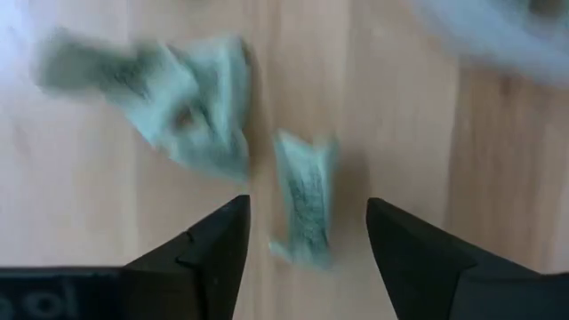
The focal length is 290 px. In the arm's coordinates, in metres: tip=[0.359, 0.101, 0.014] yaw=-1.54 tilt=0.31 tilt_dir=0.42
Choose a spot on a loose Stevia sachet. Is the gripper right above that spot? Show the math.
Loose Stevia sachet: pixel (305, 209)
Where the gripper would land: (314, 206)
Offset right in the image ≈ -0.004 m
Offset up in the image ≈ -0.002 m
Image right, in the arm's axes = (cos(yaw), sin(yaw)) = (cos(-1.54), sin(-1.54)) = (0.031, -1.000)
Image up, in the arm's axes = (-sin(yaw), cos(yaw)) = (1.000, 0.031)
Move = offset right × image right + offset up × image up = -0.004 × (0.031, -1.000) + (-0.002) × (1.000, 0.031) = (-0.002, 0.004) m
Target = tip + move = (0.359, 0.101) + (-0.002, 0.004) = (0.357, 0.105) m
Length of the move = √((-0.002)² + 0.004²) = 0.004 m
Lined up (within 0.02 m)? 0.004 < 0.02, so yes
